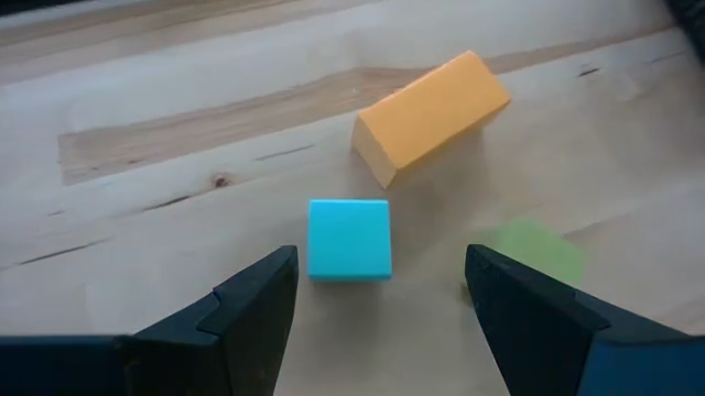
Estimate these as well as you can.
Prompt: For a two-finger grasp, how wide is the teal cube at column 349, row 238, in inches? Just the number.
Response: 1.2

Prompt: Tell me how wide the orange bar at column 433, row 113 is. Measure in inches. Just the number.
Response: 1.1

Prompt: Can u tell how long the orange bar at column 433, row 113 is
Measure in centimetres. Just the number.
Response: 6.6

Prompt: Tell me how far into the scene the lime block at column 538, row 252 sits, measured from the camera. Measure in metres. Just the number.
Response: 0.135

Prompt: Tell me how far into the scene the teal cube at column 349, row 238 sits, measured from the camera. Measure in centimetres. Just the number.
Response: 13.2

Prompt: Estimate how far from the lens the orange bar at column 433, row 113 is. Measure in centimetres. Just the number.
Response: 14.6

